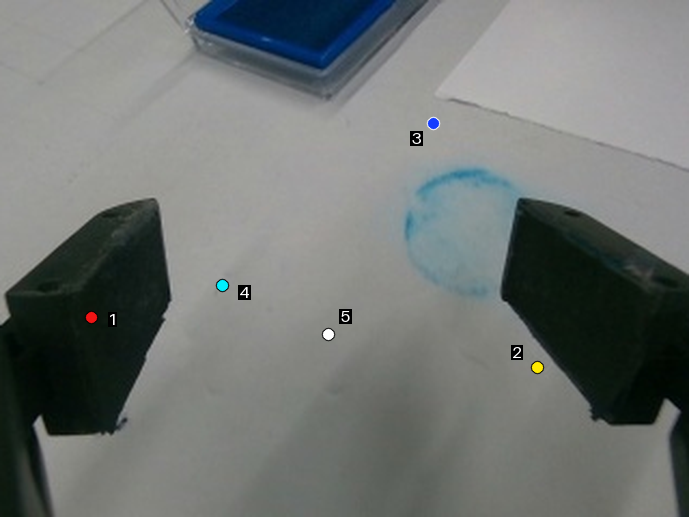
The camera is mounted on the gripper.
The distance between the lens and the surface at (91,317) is 0.069 m.
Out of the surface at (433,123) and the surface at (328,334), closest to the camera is the surface at (328,334).
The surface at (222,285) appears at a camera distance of 0.156 m.
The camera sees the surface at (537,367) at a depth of 0.129 m.
